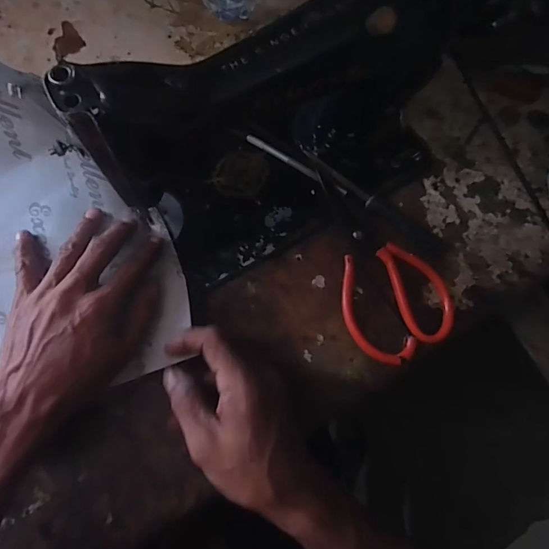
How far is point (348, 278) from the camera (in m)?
0.39
